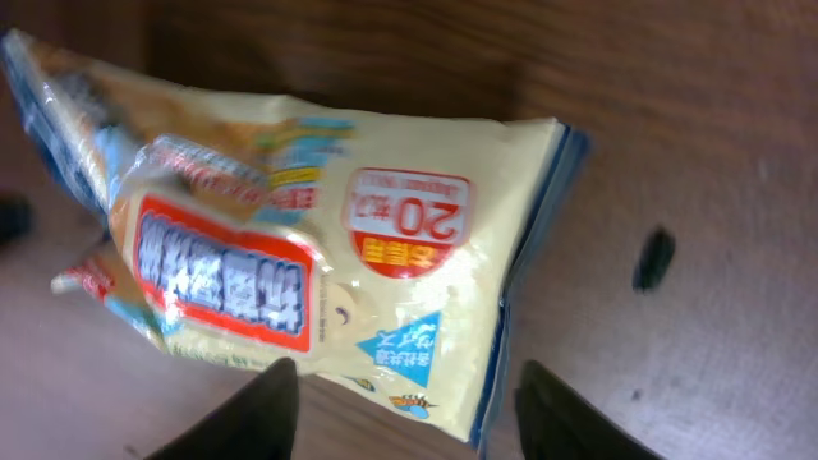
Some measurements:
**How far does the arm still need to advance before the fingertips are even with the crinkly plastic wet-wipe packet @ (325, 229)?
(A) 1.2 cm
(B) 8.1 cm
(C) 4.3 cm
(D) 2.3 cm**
(C) 4.3 cm

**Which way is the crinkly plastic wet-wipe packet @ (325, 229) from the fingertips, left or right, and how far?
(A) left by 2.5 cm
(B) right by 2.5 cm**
(A) left by 2.5 cm

